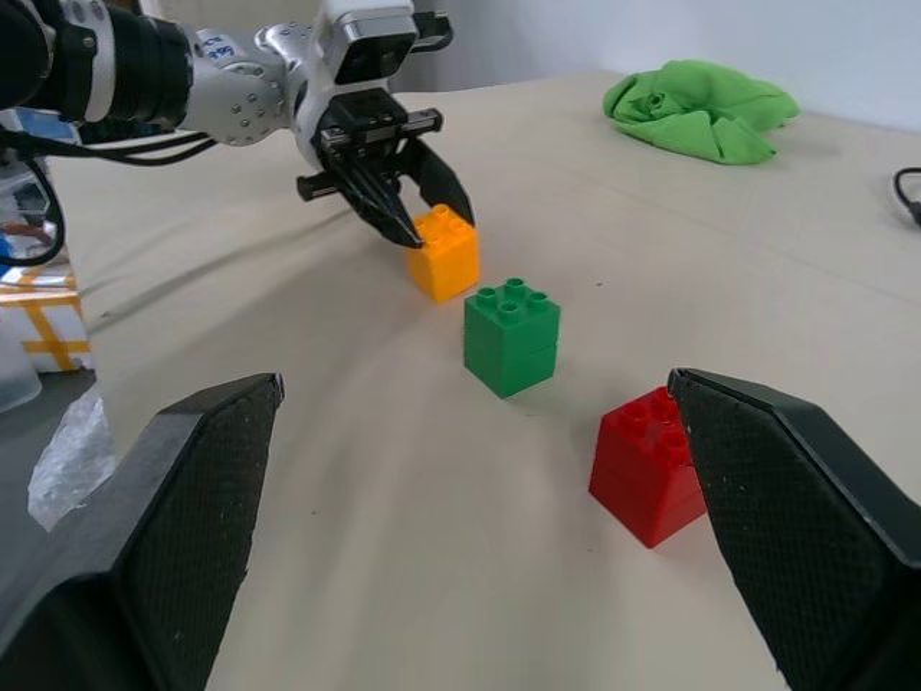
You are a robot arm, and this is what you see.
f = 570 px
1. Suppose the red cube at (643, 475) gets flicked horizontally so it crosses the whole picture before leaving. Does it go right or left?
left
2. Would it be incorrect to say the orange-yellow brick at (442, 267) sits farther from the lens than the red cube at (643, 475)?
no
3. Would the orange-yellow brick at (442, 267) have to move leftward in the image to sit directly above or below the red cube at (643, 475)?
no
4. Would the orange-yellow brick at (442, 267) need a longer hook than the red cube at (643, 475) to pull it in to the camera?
yes
